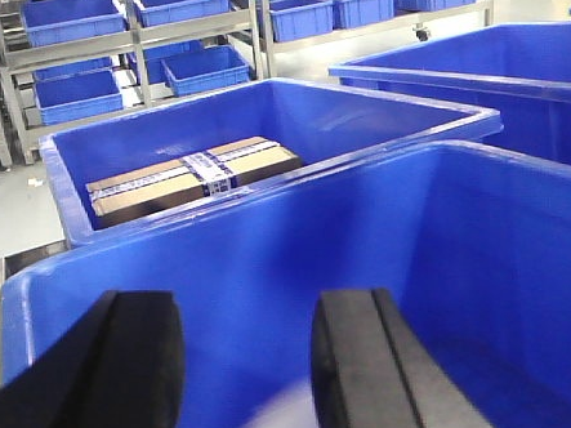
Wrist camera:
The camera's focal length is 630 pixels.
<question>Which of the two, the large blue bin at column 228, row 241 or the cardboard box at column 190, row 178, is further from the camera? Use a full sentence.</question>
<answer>Comparing how far the large blue bin at column 228, row 241 and the cardboard box at column 190, row 178 are from the camera, the farther is the cardboard box.</answer>
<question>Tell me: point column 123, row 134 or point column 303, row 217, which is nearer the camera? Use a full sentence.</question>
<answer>Of the two, point column 123, row 134 and point column 303, row 217, the one nearest the camera is point column 303, row 217.</answer>
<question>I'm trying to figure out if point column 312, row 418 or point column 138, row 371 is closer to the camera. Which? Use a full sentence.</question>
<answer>Weighing point column 312, row 418 against point column 138, row 371 for camera distance, the nearer is point column 138, row 371.</answer>
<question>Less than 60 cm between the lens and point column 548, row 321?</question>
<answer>yes</answer>
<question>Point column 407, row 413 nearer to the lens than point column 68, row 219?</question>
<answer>yes</answer>
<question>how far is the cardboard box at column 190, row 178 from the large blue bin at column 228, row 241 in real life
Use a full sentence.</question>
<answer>From the large blue bin at column 228, row 241 to the cardboard box at column 190, row 178 it is 38.3 cm.</answer>
